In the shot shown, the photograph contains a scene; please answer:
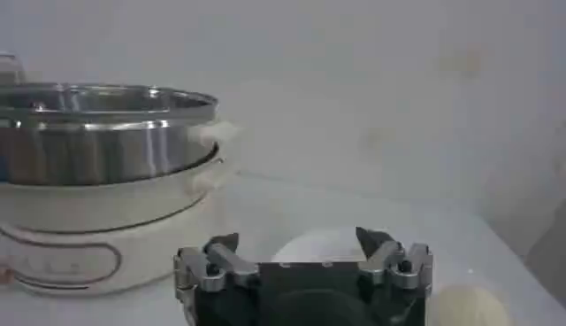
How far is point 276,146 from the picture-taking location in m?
0.713

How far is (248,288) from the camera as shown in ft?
0.403

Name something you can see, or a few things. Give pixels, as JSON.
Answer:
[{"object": "steamer", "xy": [106, 142]}]

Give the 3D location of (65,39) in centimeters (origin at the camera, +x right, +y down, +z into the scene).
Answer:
(-57.5, -33.2, 74.3)

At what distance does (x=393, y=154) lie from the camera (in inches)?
26.05

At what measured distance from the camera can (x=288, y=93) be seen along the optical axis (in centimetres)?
67.3

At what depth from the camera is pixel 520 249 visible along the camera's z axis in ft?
2.173

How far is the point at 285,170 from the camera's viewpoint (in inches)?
28.51

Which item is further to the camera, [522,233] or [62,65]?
[62,65]

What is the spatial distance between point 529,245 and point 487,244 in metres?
0.245

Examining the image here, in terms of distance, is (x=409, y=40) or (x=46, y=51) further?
(x=46, y=51)

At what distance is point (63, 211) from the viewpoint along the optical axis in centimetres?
28.0

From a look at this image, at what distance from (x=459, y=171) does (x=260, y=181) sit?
18.42 inches

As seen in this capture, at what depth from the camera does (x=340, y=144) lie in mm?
680

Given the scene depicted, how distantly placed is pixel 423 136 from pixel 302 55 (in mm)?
325

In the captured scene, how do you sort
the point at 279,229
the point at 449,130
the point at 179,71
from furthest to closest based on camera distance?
the point at 179,71, the point at 449,130, the point at 279,229

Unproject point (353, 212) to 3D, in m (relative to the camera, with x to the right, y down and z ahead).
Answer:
(0.151, 0.099, 0.639)

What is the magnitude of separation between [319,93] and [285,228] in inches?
12.25
